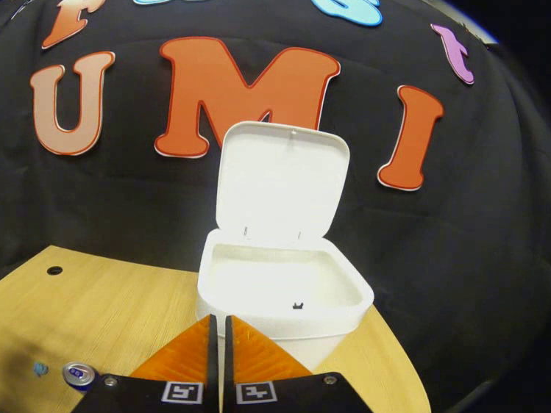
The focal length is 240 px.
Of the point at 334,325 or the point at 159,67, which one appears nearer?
the point at 334,325

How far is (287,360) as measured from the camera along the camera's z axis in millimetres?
88

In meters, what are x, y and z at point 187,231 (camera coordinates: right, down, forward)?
(-0.213, 0.069, 0.544)

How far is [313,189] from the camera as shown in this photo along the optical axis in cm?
35.1

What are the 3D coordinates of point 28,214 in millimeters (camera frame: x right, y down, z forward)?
(-814, 16, 456)

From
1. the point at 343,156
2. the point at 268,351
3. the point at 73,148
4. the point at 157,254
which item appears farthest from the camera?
the point at 157,254

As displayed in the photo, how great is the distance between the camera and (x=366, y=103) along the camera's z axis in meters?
0.434

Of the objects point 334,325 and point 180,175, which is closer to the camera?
point 334,325

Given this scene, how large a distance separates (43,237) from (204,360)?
0.874 m

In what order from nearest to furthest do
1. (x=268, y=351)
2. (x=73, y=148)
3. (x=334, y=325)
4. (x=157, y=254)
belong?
(x=268, y=351) < (x=334, y=325) < (x=73, y=148) < (x=157, y=254)

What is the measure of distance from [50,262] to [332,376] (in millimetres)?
804

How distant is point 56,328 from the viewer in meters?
0.263

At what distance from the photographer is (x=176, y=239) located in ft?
1.817

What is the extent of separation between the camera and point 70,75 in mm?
308

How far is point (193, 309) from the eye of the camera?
479 mm

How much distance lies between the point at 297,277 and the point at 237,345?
29.6 centimetres

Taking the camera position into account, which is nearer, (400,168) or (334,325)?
(334,325)

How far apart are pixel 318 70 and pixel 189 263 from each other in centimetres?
62.0

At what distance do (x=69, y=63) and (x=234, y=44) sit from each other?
1.333 feet

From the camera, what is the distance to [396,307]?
0.696 meters

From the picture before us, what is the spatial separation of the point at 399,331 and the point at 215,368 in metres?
0.851

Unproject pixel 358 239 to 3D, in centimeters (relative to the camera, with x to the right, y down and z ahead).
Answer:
(22.0, 9.4, 58.1)

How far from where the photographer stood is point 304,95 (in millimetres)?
416
